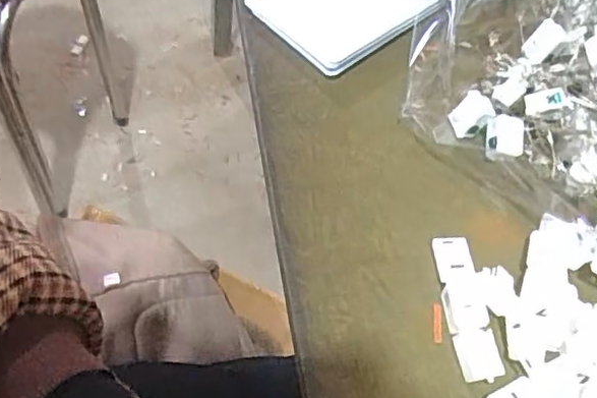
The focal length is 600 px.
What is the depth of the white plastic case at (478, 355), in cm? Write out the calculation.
Edge pixels: (471, 330), (488, 382)
Actual size ≈ 2.9 cm
Size in pixels = √((488 - 471)² + (382 - 330)²) = 55 px
Distance = focal length × actual size / size in pixels = 600 × 2.9 / 55 = 31.6 cm
